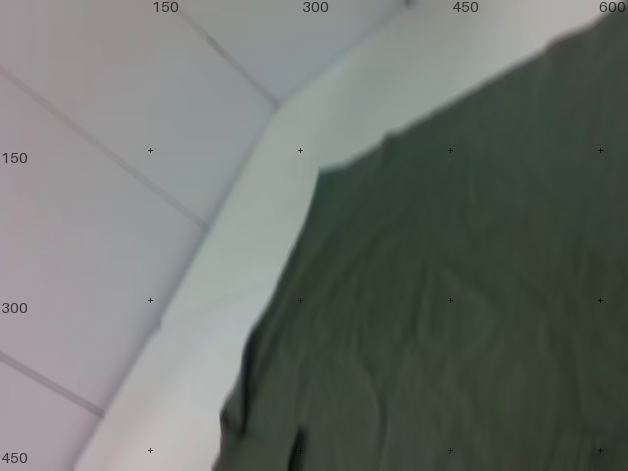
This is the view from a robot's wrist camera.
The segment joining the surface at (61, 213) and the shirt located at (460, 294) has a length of 73.3 centimetres.
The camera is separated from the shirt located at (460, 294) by 45.3 centimetres.
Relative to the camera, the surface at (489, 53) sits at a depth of 67.9 centimetres.
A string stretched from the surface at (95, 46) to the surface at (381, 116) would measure 55.7 centimetres.
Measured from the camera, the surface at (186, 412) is 70.2 centimetres away.
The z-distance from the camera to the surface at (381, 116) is 82.0 centimetres.
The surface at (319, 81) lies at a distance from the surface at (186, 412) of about 73.5 centimetres.
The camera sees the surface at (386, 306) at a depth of 51.7 centimetres.
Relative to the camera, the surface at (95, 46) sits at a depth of 105.0 centimetres.
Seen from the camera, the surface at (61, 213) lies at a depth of 96.2 centimetres.
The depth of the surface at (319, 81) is 119.7 centimetres.
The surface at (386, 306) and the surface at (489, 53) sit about 34.1 centimetres from each other.
